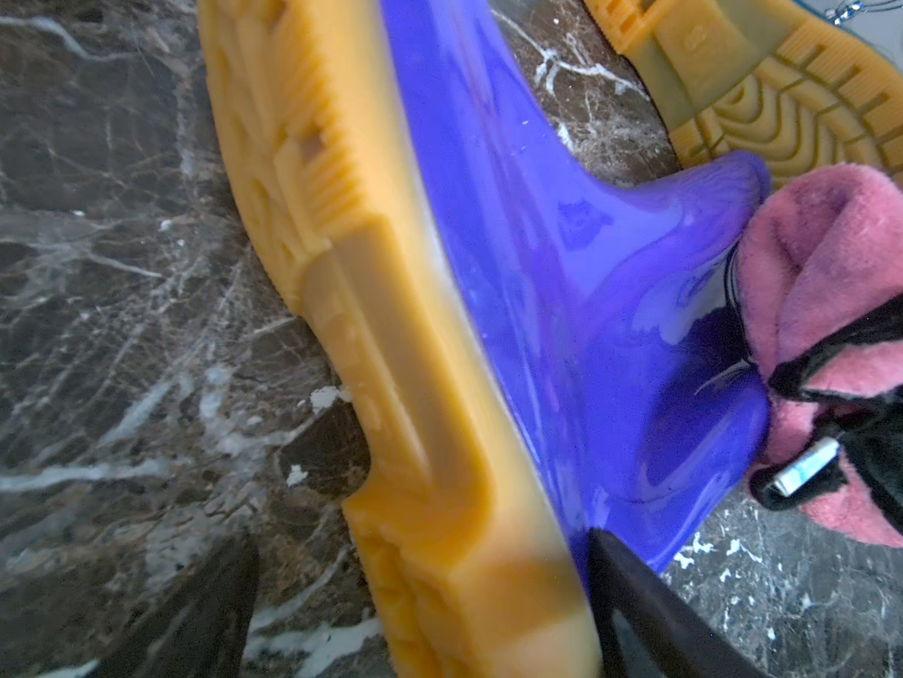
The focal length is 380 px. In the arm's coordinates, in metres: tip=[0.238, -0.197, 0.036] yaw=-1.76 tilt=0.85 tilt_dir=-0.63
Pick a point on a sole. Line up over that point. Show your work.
Sole: at (767, 83)
Spot straight below the gripper: (418, 553)
Offset right in the picture ~ 0.197 m
Offset up in the picture ~ 0.202 m
Picture right, in the arm's axes = (cos(yaw), sin(yaw)) = (cos(-1.76), sin(-1.76)) = (-0.188, -0.982)
Picture up, in the arm's axes = (-sin(yaw), cos(yaw)) = (0.982, -0.188)
Move = offset right * picture right + offset up * picture up = 0.197 * (-0.188, -0.982) + 0.202 * (0.982, -0.188) = (0.161, -0.231) m
Target = tip + move = (0.238, -0.197) + (0.161, -0.231) = (0.399, -0.428) m
Length of the move = sqrt(0.161**2 + (-0.231)**2) = 0.282 m
Lined up to begin with (within 0.02 m)? 0.282 >= 0.02, so no
